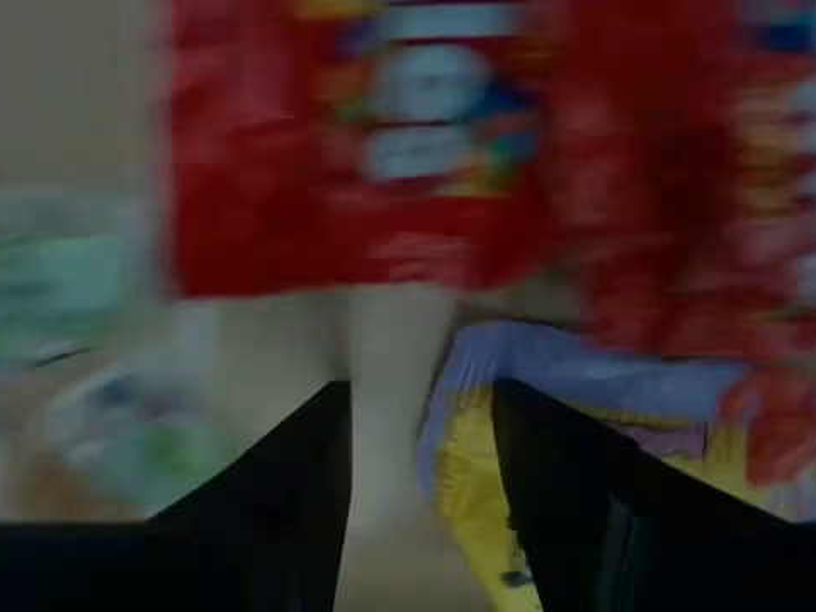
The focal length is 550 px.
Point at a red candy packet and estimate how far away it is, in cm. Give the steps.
Pixel: (356, 104)
Edges: (172, 147), (541, 147)
Span in pixels = 541 - 172 = 369 px
Physical span ~ 4.9 cm
Distance = focal length * physical span / span in pixels = 550 * 4.9 / 369 = 7.3 cm
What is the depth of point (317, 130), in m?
0.072
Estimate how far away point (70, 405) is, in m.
0.107
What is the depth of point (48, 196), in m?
0.084
